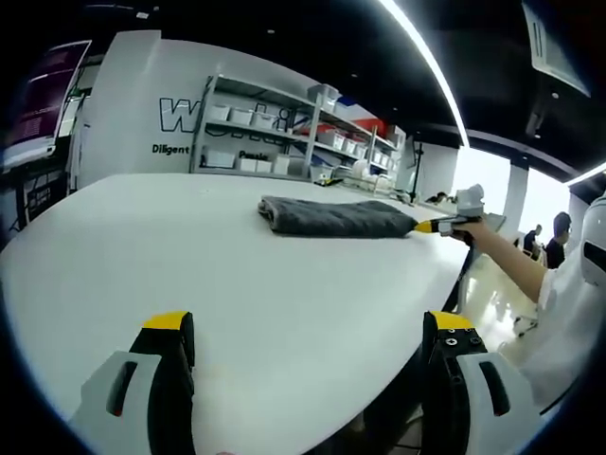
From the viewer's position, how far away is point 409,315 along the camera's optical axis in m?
0.162

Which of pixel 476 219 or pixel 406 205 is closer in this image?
pixel 476 219

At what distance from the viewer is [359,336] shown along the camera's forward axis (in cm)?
13.1

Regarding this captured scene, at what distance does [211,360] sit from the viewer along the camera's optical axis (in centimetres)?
8.8

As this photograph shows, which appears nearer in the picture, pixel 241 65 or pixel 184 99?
pixel 184 99

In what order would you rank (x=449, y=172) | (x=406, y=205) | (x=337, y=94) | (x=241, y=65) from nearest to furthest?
(x=406, y=205)
(x=241, y=65)
(x=337, y=94)
(x=449, y=172)

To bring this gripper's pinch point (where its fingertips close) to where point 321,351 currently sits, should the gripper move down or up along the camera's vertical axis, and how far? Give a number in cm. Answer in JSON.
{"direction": "down", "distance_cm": 3.2}

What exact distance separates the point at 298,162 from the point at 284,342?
10.135ft

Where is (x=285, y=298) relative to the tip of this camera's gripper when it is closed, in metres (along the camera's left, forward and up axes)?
(0.016, 0.042, -0.011)

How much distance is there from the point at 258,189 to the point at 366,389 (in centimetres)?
75.0

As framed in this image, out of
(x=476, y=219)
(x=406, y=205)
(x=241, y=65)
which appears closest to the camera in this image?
(x=476, y=219)

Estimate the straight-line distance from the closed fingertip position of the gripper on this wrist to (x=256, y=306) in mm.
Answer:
46

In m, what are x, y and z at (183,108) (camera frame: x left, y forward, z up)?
(1.623, 1.911, 1.546)

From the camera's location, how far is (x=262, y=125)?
235.3 centimetres

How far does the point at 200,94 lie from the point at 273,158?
1.486 meters

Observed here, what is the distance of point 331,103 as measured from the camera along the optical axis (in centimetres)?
274.9

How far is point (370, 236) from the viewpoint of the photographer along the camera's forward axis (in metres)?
0.391

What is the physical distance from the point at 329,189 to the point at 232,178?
607 mm

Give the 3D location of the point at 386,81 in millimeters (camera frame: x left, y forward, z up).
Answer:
(-1467, 2769, 2667)

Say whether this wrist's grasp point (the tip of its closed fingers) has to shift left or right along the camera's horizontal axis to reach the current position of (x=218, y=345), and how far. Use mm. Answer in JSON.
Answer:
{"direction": "left", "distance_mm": 53}

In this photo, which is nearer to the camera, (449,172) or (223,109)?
(223,109)

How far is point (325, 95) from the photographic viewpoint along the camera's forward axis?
2.600 metres

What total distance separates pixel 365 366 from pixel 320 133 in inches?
142.62

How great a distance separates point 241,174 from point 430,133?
586.8cm

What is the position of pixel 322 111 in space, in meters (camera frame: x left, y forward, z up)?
(-0.233, 2.711, 1.769)

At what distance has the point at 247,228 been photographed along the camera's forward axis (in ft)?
1.031

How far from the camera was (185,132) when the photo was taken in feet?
6.786
